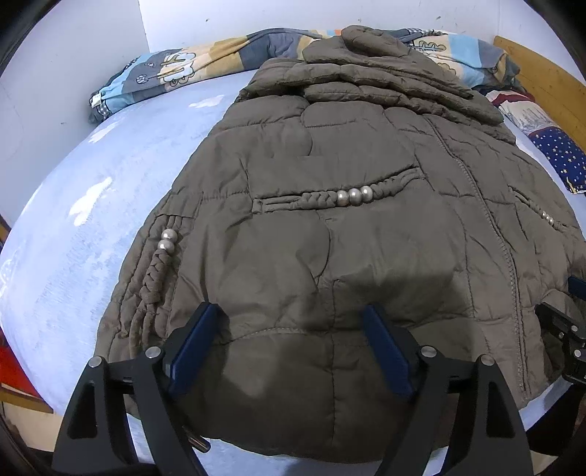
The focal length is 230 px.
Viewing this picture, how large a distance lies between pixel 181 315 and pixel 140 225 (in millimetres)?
127

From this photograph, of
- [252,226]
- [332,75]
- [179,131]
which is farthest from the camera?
[179,131]

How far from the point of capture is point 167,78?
19.40 inches

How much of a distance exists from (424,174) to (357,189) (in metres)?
0.064

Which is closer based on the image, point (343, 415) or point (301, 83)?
point (343, 415)

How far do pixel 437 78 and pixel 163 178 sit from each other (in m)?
0.398

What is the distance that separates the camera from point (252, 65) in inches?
20.79

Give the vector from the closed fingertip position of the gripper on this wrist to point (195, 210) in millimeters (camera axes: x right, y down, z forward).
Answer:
(-67, -60, 15)

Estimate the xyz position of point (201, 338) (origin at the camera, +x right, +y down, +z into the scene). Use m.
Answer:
(-0.039, 0.040, 0.086)

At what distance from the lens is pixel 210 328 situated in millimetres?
96

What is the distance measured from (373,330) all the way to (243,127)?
0.212 m

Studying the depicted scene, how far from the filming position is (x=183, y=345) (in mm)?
73

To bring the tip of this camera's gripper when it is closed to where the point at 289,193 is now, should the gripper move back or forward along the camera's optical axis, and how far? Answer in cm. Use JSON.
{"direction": "forward", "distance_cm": 2.5}

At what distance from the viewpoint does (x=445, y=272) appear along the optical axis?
106mm

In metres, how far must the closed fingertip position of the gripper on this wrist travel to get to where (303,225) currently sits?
0.049

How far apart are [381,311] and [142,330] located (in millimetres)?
125

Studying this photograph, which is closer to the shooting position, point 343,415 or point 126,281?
point 343,415

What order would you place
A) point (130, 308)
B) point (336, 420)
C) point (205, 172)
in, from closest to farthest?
point (336, 420), point (130, 308), point (205, 172)

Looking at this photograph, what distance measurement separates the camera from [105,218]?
0.650 feet

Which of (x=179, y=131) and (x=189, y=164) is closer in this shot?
(x=189, y=164)

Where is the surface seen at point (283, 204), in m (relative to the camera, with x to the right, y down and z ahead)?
(-0.006, -0.028, 0.151)

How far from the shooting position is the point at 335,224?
0.463 ft

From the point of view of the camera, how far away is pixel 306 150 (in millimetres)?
184

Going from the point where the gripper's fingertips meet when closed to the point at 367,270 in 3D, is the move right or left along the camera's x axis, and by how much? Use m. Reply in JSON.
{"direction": "right", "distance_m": 0.041}

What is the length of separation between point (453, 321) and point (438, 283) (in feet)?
0.077

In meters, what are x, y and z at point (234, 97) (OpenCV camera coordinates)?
(-0.115, -0.297, 0.370)

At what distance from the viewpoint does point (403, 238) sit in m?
0.124
